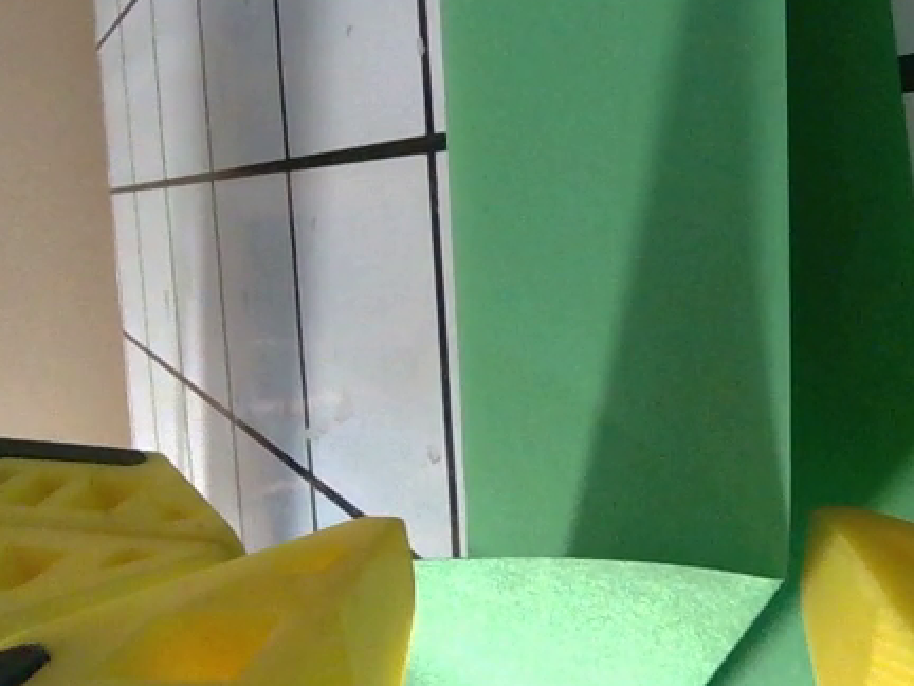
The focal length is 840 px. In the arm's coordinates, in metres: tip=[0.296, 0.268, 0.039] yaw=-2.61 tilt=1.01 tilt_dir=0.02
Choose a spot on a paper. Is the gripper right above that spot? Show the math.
Paper: at (627, 197)
Spot straight below the gripper: (711, 522)
Offset right in the picture ≈ -0.016 m
Offset up in the picture ≈ 0.040 m
Picture right, in the arm's axes = (cos(yaw), sin(yaw)) = (cos(-2.61), sin(-2.61)) = (-0.862, -0.507)
Picture up, in the arm's axes = (-sin(yaw), cos(yaw)) = (0.507, -0.862)
Move = offset right × picture right + offset up × picture up = -0.016 × (-0.862, -0.507) + 0.040 × (0.507, -0.862) = (0.034, -0.026) m
Target = tip + move = (0.296, 0.268) + (0.034, -0.026) = (0.330, 0.242) m
Length of the move = √(0.034² + (-0.026)²) = 0.043 m
Lined up (within 0.02 m)? 0.043 ≥ 0.02, so no
